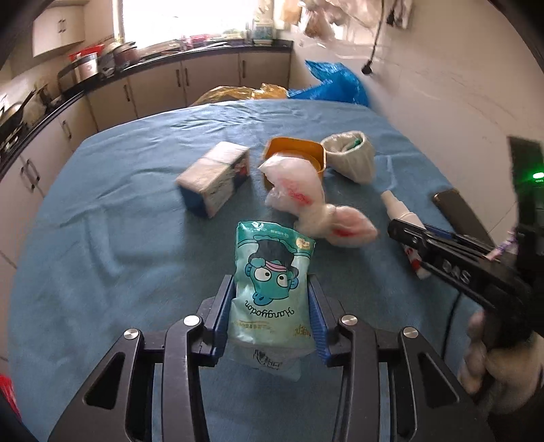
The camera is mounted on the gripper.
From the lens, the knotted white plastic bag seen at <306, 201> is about 15.3 cm away.
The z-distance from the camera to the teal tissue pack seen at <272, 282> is 9.7 cm.
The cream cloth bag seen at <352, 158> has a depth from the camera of 20.5 cm.
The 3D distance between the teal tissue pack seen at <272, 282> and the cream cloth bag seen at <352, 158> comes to 17.0 cm.
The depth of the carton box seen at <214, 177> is 17.0 cm.
